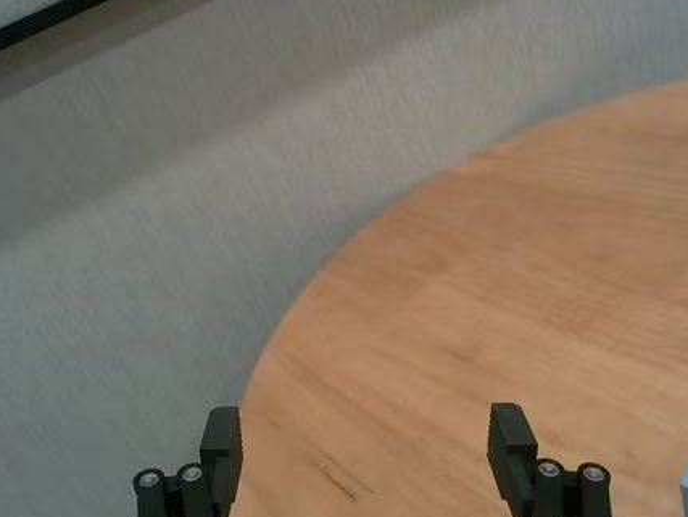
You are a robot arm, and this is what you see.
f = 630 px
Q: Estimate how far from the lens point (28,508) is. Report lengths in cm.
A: ~53.2 cm
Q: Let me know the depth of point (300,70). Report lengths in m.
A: ~0.484 m
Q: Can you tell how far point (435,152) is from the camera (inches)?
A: ~22.0 in
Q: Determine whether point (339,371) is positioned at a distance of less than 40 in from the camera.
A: Yes
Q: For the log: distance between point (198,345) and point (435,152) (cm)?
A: ~26.6 cm
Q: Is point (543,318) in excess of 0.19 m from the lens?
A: Yes
